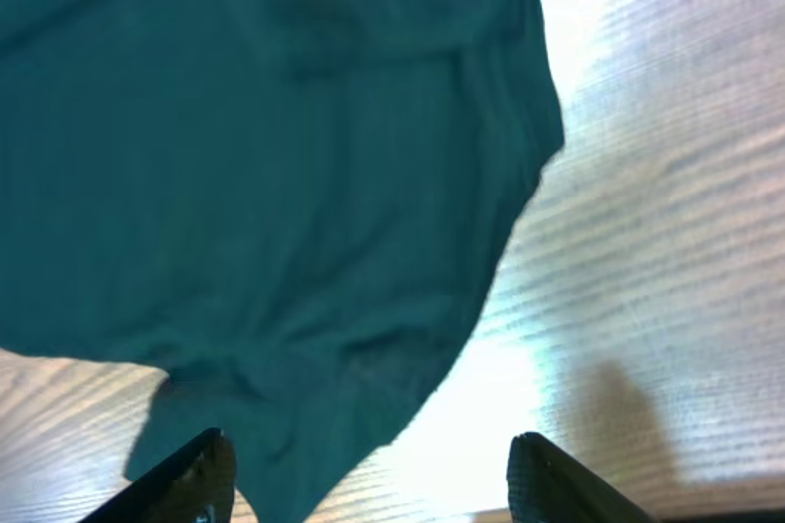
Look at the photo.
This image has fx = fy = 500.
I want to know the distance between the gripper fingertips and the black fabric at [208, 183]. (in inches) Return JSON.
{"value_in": 10.0}
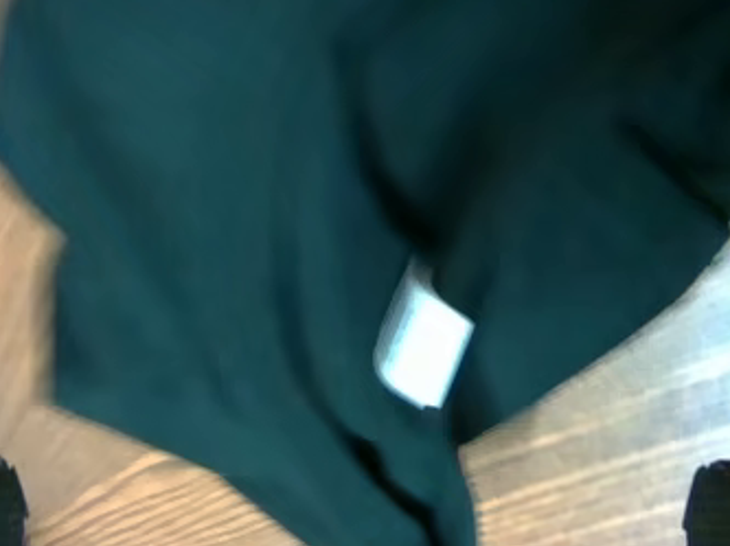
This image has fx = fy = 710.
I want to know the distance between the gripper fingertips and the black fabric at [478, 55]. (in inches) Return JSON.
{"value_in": 5.4}
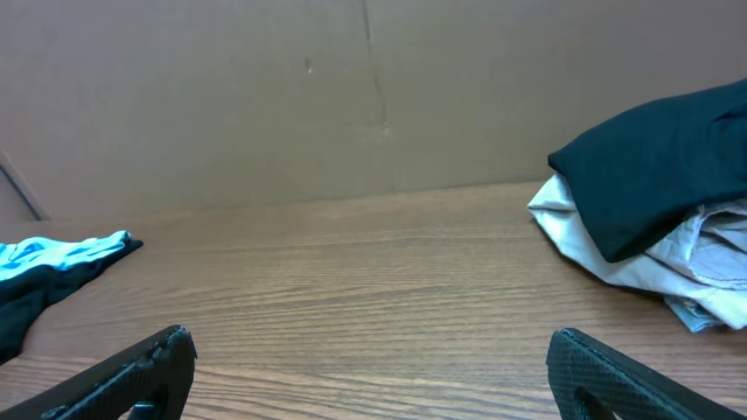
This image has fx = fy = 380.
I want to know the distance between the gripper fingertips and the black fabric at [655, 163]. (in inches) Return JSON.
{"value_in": 12.2}
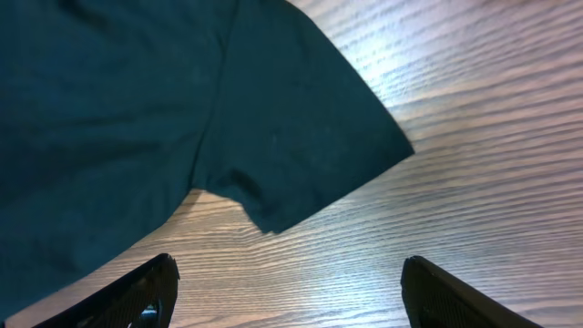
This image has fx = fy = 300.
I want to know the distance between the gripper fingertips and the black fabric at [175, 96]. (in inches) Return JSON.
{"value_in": 8.3}
